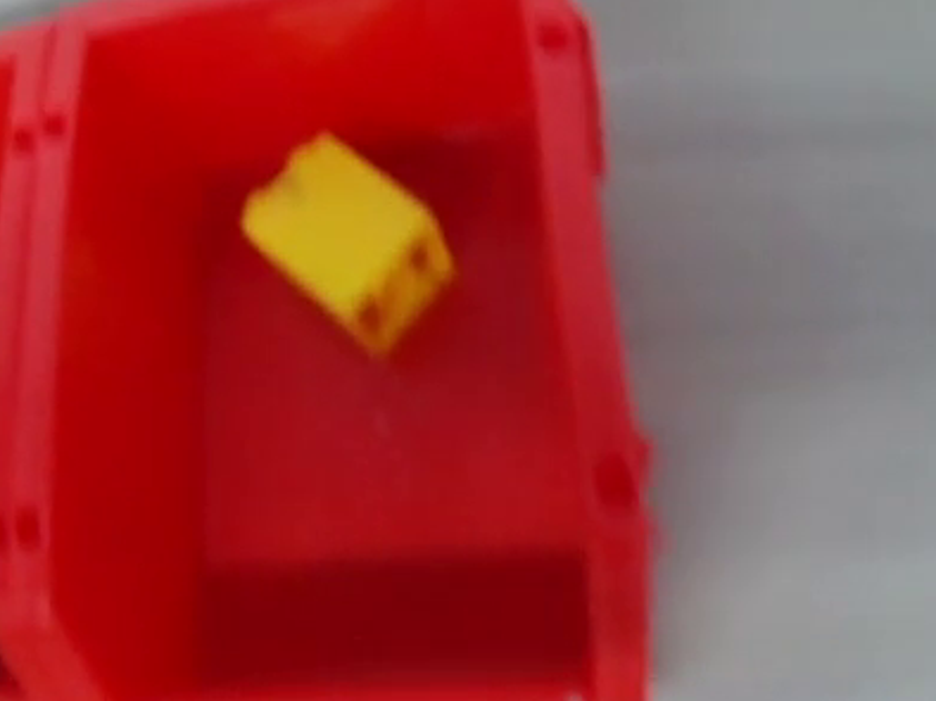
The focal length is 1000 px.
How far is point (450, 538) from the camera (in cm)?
24.5
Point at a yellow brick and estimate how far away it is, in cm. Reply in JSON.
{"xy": [333, 222], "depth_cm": 23.2}
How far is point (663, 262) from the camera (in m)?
0.253
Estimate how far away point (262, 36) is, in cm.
21.7
